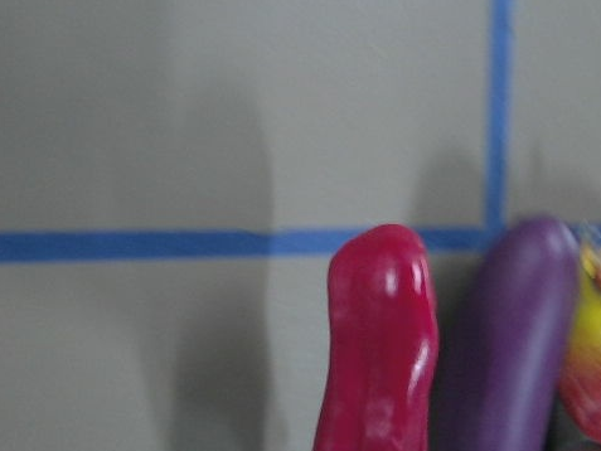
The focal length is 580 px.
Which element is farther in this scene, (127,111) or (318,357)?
(318,357)

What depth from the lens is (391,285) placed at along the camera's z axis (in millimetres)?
134

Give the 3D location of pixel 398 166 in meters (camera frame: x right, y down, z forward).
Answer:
(0.037, -0.022, 0.219)

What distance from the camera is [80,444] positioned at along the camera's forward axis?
0.21m

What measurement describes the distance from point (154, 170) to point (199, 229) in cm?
2.5

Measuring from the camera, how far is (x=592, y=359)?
0.675 feet

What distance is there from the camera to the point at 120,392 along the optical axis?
0.21 meters

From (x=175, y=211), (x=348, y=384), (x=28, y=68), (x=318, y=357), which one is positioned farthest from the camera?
(x=318, y=357)

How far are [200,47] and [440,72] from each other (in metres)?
0.09

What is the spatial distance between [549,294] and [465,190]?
53 millimetres

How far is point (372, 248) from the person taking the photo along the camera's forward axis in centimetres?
13.8

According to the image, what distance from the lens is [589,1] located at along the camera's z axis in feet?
0.75

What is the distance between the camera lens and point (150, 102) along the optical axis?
0.623ft

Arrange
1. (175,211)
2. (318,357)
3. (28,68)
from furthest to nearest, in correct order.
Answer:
(318,357) > (175,211) > (28,68)

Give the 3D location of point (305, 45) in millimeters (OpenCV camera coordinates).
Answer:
(2, -62, 201)

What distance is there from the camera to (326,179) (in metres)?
0.21

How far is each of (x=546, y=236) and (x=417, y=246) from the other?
0.257ft

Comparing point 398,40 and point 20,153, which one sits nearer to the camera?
point 20,153

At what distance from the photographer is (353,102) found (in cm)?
20.9

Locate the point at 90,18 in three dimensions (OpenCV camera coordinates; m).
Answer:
(-0.065, -0.064, 0.180)

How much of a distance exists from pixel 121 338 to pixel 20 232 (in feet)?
0.16

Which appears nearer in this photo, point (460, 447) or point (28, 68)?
point (28, 68)

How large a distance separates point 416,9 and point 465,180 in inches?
2.67
